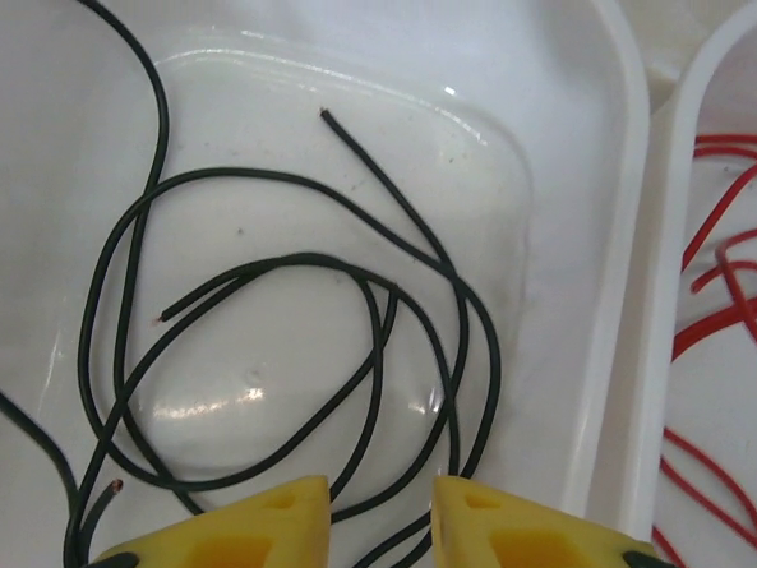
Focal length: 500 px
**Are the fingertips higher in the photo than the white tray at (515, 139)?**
no

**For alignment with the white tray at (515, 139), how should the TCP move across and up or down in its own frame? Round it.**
right by 4 centimetres and up by 5 centimetres

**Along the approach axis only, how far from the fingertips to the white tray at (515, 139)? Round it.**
roughly 10 centimetres

